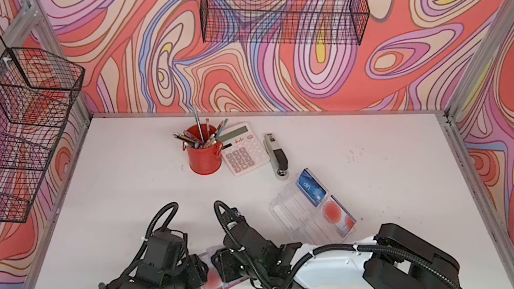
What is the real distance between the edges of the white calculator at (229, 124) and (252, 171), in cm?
16.4
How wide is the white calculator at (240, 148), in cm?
12.8
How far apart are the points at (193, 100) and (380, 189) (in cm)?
63.7
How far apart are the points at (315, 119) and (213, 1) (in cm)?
49.4
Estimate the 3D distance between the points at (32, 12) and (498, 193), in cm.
130.9
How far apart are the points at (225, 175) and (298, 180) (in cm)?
22.9
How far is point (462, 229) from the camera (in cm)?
98.7
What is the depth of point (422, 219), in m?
1.000
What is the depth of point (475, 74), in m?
1.160
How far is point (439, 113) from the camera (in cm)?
128.3
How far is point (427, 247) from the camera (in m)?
0.537
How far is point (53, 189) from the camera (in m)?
1.081
